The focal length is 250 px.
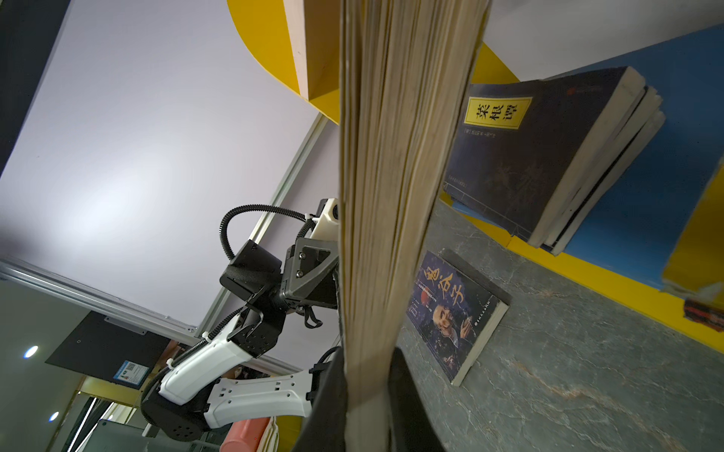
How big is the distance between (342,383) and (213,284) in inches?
30.81

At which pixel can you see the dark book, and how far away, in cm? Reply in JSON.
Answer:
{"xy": [455, 313], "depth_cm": 45.6}

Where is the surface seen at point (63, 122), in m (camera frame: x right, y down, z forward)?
(-0.671, -0.197, 0.565)

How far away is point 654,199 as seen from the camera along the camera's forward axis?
184 millimetres

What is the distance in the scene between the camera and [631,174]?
0.20 m

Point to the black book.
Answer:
(391, 196)

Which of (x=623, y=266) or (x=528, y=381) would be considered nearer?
(x=623, y=266)

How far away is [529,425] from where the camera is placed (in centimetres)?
30.3

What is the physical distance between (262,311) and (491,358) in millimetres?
344

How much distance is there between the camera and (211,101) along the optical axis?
60.9 cm

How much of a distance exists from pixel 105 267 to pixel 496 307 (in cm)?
91.3

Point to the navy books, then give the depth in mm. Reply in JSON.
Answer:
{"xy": [549, 157], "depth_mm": 212}

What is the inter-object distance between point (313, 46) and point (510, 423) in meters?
0.44

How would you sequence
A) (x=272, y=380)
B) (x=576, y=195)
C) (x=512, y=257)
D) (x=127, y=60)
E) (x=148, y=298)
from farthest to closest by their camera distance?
(x=148, y=298) → (x=127, y=60) → (x=272, y=380) → (x=512, y=257) → (x=576, y=195)

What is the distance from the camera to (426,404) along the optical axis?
43.9 centimetres

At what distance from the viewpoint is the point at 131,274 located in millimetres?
673

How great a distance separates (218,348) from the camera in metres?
0.38

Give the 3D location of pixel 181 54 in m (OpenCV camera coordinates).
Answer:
(-0.416, -0.347, 0.575)

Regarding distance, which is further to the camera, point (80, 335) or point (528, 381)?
point (80, 335)

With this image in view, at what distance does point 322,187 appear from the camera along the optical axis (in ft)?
2.33
